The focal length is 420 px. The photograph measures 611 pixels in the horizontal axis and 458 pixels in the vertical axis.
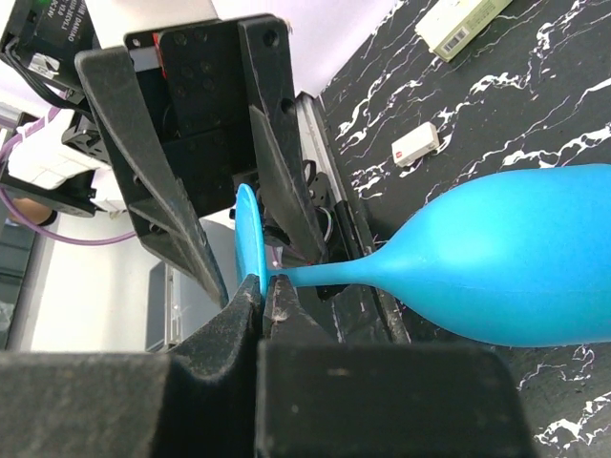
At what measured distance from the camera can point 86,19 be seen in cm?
22.6

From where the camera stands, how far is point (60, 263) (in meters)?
2.301

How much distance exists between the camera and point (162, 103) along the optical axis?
0.201 m

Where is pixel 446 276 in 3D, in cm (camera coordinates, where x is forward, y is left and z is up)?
(14.5, -4.9, -1.6)

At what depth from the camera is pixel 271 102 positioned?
19.8cm

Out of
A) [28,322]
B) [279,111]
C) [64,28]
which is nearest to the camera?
[279,111]

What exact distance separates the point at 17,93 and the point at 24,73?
1.706 feet

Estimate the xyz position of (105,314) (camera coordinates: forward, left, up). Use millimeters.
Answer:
(2321, 1152, -491)

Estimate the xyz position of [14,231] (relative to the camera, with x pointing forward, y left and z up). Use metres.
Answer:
(2.228, 1.627, -0.013)

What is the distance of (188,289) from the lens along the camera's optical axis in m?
0.907

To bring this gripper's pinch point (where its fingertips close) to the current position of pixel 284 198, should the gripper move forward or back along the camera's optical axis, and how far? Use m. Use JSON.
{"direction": "forward", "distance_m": 0.054}

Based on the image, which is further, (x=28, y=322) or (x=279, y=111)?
(x=28, y=322)

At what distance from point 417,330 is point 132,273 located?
2.434 meters

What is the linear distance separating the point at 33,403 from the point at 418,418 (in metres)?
0.029

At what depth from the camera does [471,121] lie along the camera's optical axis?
46.8cm

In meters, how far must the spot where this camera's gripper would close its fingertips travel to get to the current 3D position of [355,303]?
0.392

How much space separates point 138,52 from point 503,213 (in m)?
0.168

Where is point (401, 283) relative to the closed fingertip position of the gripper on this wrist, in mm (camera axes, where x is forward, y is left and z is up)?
(8, -50, -2)

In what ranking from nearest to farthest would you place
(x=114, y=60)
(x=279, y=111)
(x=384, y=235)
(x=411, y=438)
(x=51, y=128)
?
1. (x=411, y=438)
2. (x=114, y=60)
3. (x=279, y=111)
4. (x=51, y=128)
5. (x=384, y=235)

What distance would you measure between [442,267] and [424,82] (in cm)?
45.6

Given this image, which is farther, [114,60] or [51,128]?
[51,128]

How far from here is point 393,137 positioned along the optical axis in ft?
1.820

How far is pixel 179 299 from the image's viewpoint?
92.0 centimetres

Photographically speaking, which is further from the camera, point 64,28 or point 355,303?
point 355,303

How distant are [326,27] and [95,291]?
2208mm

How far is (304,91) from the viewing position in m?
0.757

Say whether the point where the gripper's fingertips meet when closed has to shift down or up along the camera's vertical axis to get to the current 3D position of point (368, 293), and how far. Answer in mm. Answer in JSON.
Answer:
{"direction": "down", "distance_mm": 60}
